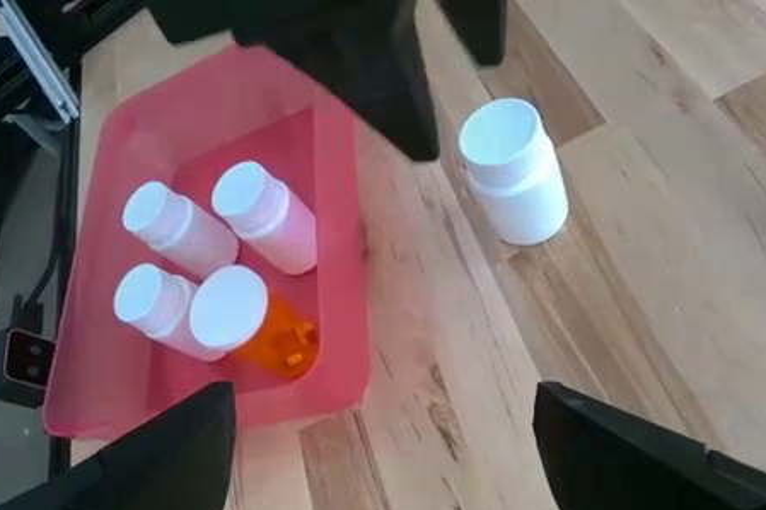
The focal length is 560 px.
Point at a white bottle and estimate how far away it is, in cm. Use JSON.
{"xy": [260, 207], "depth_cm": 30.0}
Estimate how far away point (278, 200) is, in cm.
30.8
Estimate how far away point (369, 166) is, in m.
0.366
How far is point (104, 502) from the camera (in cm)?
6.2
